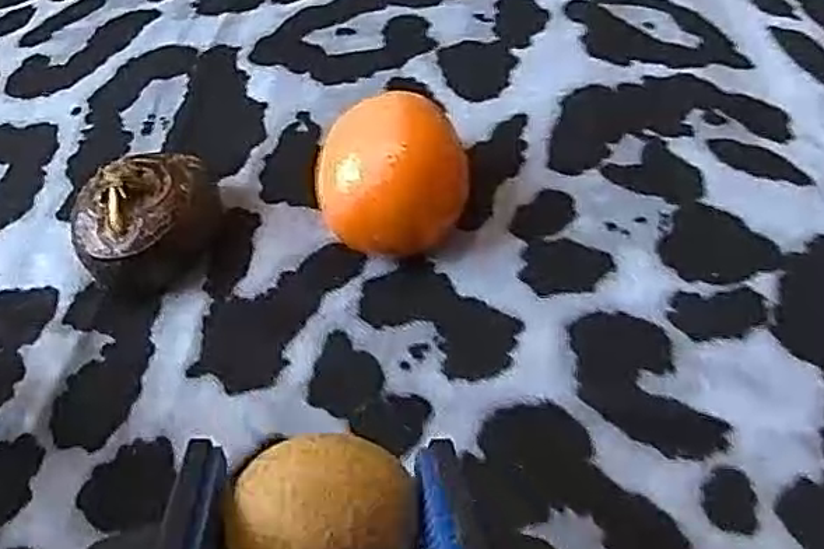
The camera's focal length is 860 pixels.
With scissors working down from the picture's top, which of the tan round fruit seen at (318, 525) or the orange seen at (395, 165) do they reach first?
The orange
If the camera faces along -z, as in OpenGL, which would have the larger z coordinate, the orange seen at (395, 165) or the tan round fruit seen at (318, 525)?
The tan round fruit
